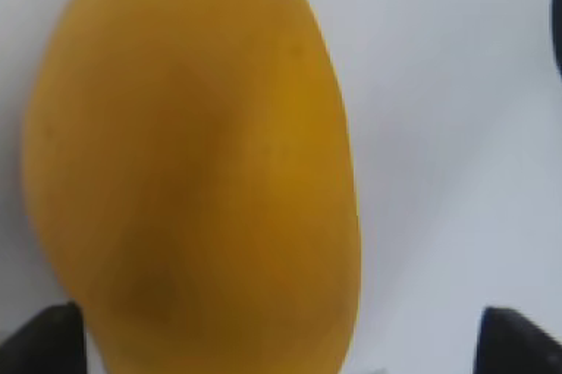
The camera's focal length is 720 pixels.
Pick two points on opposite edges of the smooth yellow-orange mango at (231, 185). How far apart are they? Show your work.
Actual span ~ 6.2 cm
Opposite edges: (52, 263), (347, 135)
Span in pixels = sqrt((347 - 52)**2 + (263 - 135)**2) = 322 px
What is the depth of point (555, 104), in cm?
20.7
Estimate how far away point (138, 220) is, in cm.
12.5
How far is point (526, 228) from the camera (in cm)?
21.9
